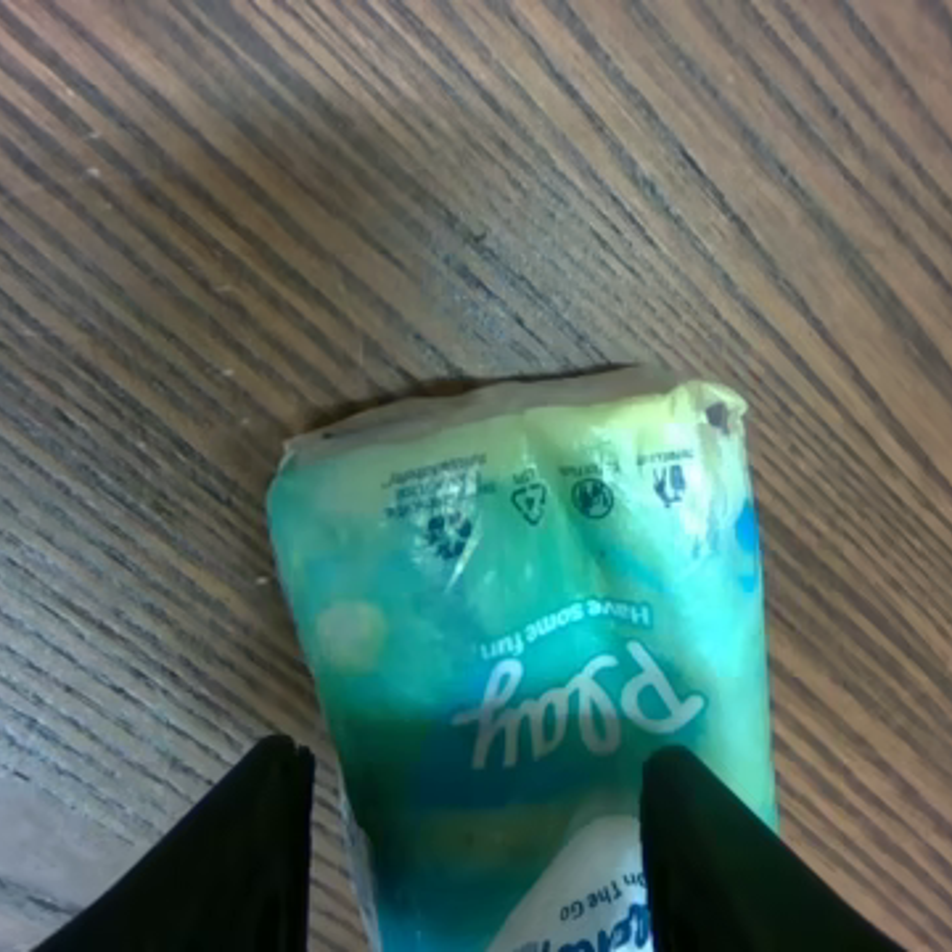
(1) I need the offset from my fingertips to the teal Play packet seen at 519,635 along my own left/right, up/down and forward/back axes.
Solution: It needs 0.003 m to the right, 0.018 m up and 0.003 m forward.
